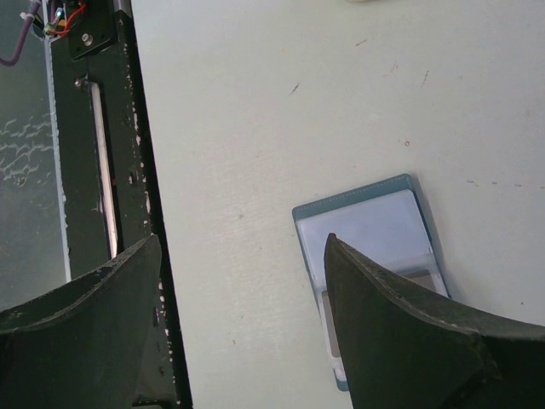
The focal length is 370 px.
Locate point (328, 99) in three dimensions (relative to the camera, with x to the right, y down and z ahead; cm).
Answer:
(5.1, -9.8, 34.5)

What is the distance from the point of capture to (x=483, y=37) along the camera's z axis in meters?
0.312

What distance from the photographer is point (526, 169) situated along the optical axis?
0.290 m

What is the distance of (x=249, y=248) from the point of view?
1.148 feet

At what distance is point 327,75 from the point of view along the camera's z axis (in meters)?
0.349

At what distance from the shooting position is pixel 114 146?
416 millimetres

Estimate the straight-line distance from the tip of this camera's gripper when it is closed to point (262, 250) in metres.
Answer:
0.199

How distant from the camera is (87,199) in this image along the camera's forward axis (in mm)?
413

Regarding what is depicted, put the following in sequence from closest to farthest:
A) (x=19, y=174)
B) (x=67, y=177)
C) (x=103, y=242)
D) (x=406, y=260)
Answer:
1. (x=406, y=260)
2. (x=103, y=242)
3. (x=67, y=177)
4. (x=19, y=174)

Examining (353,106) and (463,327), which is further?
(353,106)

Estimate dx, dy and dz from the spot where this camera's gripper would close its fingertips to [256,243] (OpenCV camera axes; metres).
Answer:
(-0.003, 0.020, 0.200)

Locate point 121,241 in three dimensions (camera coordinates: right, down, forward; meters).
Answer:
(-0.168, 0.041, 0.396)

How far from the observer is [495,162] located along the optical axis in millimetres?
297

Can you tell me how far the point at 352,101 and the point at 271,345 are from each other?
0.761 feet

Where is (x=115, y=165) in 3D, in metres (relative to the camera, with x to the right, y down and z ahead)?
(-0.182, -0.045, 0.412)

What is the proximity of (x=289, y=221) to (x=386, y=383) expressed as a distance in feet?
0.839

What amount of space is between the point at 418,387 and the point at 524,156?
28.3cm

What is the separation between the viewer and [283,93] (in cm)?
36.0

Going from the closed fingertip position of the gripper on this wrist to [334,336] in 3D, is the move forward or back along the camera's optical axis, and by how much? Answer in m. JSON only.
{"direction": "forward", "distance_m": 0.155}

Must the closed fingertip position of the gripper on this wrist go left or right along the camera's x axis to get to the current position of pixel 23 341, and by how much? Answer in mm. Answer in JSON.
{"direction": "left", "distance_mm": 26}

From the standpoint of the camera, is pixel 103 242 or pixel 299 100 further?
pixel 103 242

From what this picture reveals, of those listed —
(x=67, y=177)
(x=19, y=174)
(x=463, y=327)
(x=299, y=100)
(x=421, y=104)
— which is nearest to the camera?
(x=463, y=327)

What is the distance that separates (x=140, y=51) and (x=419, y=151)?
0.330 m

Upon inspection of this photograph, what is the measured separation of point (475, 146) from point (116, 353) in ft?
0.992

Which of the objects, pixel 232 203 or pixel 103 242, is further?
pixel 103 242

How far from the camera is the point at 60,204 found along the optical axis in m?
0.427

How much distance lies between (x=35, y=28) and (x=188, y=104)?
292mm
